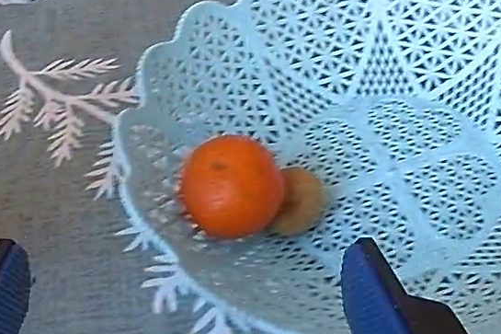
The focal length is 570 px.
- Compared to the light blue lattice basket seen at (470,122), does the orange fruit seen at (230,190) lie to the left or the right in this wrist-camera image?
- Left
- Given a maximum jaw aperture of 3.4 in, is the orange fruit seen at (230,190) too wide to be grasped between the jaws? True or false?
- False
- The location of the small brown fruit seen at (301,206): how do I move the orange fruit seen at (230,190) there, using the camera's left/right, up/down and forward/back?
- Right 1.2 in, down 0.4 in, forward 0.8 in
